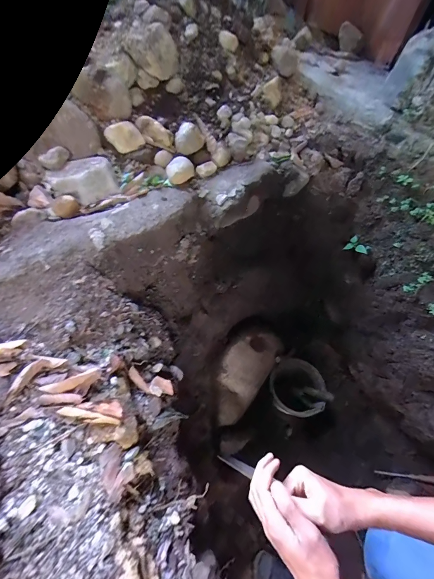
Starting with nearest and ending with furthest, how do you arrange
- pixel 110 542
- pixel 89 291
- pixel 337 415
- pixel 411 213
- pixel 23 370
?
pixel 110 542 < pixel 23 370 < pixel 89 291 < pixel 411 213 < pixel 337 415

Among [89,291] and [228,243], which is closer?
[89,291]

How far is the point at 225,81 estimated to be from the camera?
85.5 centimetres

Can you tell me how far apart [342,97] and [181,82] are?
52.4 cm

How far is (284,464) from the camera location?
4.046ft

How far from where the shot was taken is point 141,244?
25.36 inches

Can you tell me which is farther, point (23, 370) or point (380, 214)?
point (380, 214)

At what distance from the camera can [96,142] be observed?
74.3 cm

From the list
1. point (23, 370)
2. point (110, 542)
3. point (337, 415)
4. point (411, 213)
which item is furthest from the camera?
point (337, 415)

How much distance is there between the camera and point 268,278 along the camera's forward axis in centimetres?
111.5

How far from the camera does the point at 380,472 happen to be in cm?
110.8

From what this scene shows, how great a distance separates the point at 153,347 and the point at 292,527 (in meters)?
0.425

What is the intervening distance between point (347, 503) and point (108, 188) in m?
0.754

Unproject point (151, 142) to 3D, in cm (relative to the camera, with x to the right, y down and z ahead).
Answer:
(-17.0, -38.6, 74.9)

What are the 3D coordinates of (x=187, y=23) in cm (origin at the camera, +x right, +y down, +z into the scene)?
(-8.4, -76.1, 82.0)

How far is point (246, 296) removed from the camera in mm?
1164

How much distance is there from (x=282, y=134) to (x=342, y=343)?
31.24 inches

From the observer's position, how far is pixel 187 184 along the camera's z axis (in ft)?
2.447

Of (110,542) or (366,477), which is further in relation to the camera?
(366,477)

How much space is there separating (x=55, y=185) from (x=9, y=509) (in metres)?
0.601

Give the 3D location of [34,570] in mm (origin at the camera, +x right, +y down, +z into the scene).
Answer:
(-233, 360, 367)

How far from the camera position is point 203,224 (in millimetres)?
762

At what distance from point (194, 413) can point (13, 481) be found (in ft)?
2.926
